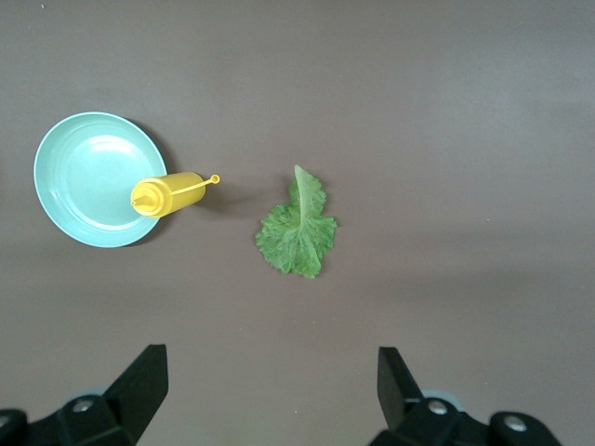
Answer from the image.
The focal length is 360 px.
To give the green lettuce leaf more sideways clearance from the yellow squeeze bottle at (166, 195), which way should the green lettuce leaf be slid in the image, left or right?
Right.
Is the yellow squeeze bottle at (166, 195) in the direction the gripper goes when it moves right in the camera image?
No.
